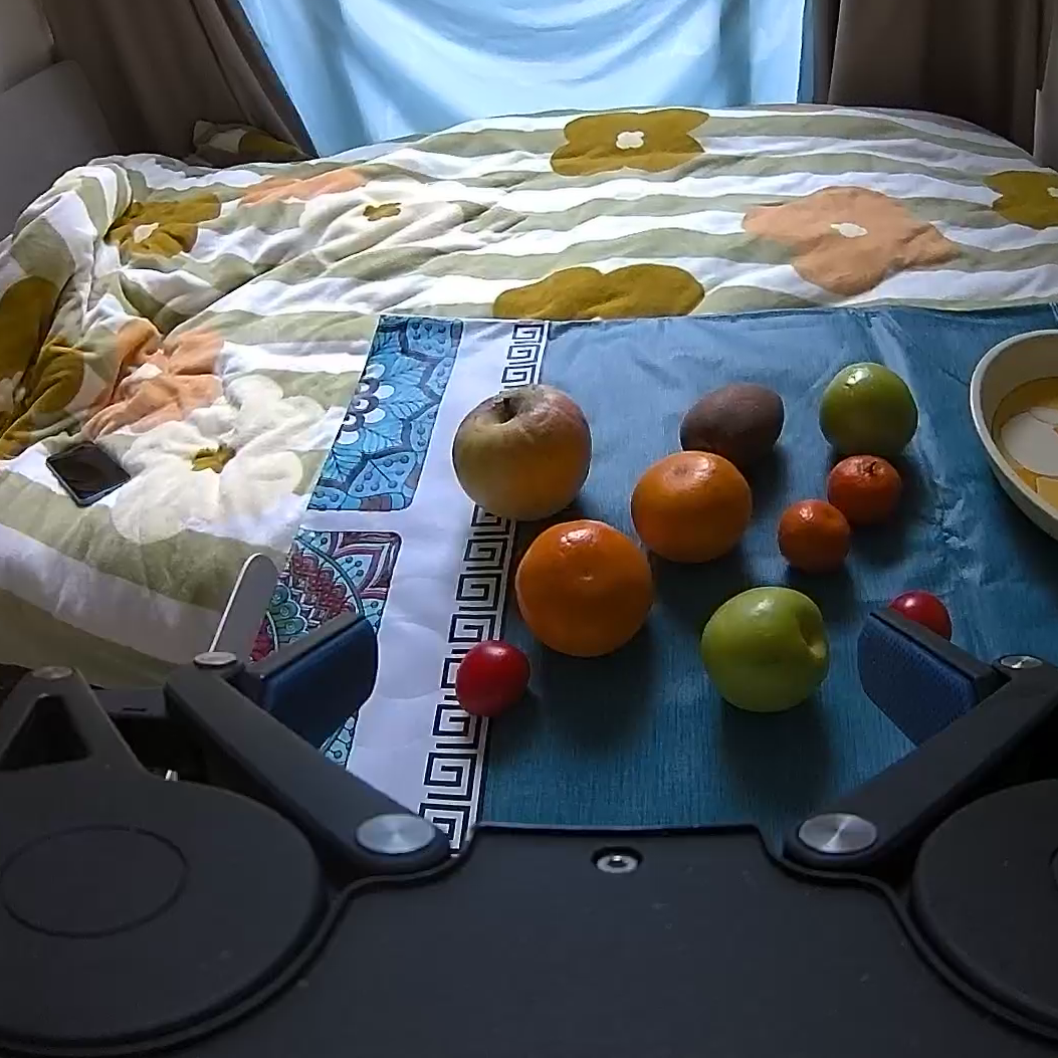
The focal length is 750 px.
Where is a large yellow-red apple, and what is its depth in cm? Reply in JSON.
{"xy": [522, 451], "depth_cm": 37.4}
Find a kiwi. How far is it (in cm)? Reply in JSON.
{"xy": [731, 424], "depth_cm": 40.9}
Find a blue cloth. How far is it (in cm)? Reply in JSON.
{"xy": [983, 557], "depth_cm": 35.9}
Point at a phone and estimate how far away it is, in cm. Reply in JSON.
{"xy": [88, 471], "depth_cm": 76.3}
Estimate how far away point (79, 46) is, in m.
1.240
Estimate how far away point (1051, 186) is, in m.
1.073
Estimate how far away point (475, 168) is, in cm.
125.8
